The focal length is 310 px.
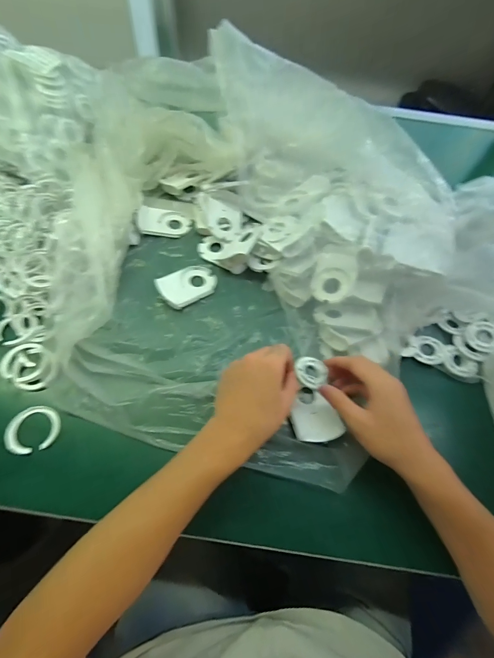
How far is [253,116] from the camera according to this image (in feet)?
1.493

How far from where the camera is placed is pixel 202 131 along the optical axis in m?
0.479

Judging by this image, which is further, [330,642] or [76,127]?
[76,127]

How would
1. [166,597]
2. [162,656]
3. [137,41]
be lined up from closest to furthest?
[162,656] → [166,597] → [137,41]

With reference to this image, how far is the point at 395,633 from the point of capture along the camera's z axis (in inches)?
15.53

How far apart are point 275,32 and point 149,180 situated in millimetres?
1892

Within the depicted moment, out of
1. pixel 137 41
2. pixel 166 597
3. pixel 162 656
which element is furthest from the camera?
pixel 137 41

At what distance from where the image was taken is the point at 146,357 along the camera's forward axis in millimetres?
393

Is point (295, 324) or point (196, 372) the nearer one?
point (196, 372)

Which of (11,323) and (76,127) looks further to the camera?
(76,127)

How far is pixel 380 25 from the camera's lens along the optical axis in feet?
4.626

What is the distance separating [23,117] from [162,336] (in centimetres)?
43.0

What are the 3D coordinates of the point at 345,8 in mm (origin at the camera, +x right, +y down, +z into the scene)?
(468, -1530, 1477)

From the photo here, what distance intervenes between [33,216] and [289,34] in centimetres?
203.0

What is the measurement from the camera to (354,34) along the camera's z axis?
1513 millimetres

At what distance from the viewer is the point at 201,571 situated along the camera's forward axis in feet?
1.512

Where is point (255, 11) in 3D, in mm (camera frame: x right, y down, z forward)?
(45, -1748, 1700)

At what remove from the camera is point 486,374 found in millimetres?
406

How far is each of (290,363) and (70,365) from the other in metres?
0.262

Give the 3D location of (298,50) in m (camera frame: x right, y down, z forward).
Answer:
(0.283, -1.537, 1.705)

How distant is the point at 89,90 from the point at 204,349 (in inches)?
20.79

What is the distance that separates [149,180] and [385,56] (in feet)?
5.290

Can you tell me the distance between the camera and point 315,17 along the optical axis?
1579mm
